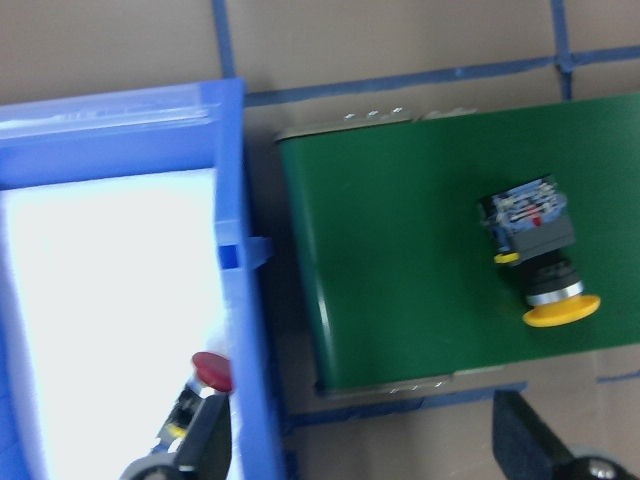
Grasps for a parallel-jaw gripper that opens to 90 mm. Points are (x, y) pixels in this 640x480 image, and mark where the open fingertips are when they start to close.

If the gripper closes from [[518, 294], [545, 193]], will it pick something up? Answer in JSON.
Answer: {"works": false, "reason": "finger_hits_object"}

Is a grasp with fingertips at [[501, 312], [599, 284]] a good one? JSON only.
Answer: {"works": false, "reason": "slips"}

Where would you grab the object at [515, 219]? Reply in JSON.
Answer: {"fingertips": [[483, 262], [580, 226]]}

